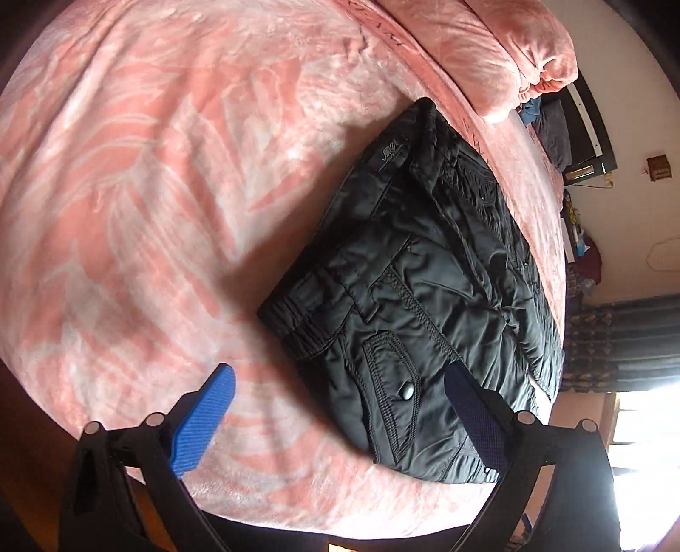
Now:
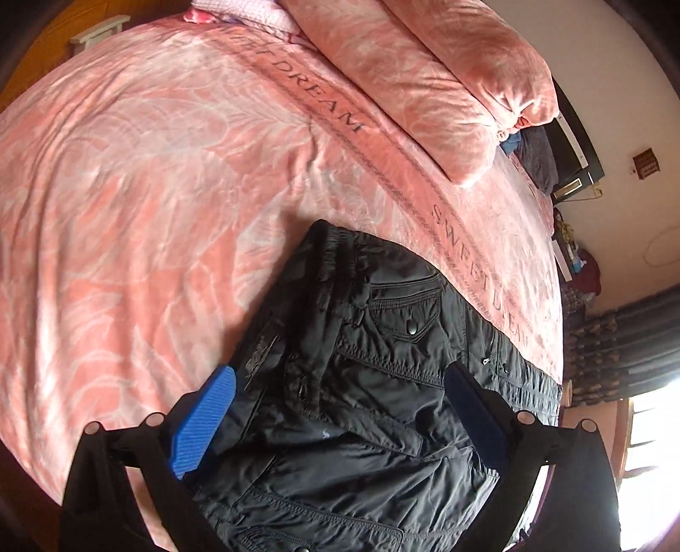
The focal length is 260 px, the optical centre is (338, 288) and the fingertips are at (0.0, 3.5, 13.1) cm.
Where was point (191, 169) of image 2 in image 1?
[263, 21]
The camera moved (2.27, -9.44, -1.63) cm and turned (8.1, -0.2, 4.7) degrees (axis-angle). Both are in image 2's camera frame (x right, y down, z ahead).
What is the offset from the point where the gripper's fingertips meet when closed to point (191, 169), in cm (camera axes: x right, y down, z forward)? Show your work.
In image 1: (263, 21)
Lens distortion: too large to triangulate
Estimated depth ≈ 21.0 cm
Right of the camera ≈ -14.7 cm
Down from the camera ≈ -11.9 cm
Offset = (right, down, depth) − fingertips = (-14.7, -11.9, 21.0) − (0.0, 3.5, 13.1) = (-14.7, -15.4, 7.9) cm
Between the fingers? no
